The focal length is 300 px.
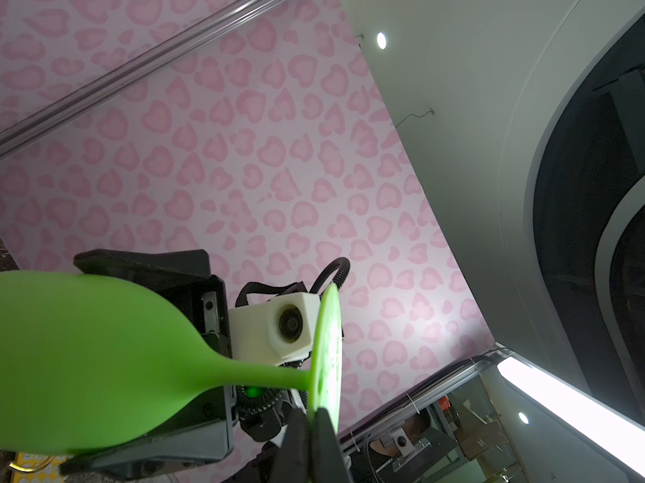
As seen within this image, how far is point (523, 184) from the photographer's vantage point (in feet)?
6.609

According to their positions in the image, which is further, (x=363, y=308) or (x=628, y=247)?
(x=628, y=247)

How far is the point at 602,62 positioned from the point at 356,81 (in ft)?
4.803

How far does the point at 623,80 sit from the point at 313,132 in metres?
1.927

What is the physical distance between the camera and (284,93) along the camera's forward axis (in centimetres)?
76.3

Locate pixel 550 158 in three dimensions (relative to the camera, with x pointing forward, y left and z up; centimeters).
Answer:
(201.6, -143.5, 48.7)

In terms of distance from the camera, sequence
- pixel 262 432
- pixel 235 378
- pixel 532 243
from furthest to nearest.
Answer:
1. pixel 532 243
2. pixel 262 432
3. pixel 235 378

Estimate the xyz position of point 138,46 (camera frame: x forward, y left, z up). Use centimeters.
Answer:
(65.5, 40.4, 39.9)

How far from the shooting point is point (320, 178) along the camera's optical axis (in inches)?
31.27

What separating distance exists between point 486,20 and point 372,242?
1.640 m

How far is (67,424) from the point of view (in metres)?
0.110

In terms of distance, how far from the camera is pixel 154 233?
74.1 cm

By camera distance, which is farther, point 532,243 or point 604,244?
point 532,243

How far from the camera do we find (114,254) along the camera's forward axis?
151 mm

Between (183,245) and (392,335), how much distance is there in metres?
0.600

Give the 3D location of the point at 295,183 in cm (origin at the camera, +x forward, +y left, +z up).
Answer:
(78.5, 7.4, 14.0)

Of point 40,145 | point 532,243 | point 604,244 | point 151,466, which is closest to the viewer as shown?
point 151,466

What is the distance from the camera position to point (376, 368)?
83.6cm

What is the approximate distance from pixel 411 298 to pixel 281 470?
82.4 cm

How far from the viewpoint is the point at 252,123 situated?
0.758m

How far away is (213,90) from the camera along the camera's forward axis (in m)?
0.737

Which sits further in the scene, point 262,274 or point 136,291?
point 262,274

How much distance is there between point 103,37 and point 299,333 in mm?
718
